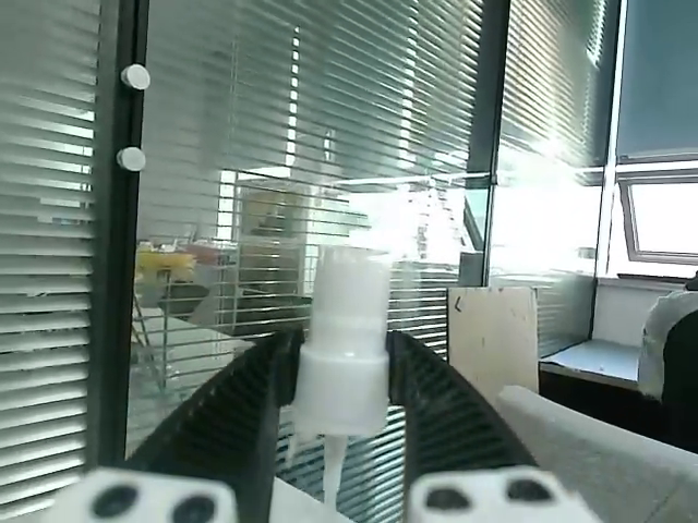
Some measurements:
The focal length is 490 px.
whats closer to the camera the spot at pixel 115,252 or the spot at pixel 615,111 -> The spot at pixel 115,252
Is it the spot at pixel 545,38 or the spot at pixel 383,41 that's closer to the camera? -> The spot at pixel 383,41
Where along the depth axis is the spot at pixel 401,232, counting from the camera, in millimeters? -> 1137 mm
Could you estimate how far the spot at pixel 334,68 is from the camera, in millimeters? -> 966 mm
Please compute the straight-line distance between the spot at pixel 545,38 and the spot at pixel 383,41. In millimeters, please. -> 772 mm
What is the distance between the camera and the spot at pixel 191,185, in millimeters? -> 764 mm
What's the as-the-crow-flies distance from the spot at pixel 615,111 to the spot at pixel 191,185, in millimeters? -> 1838 mm
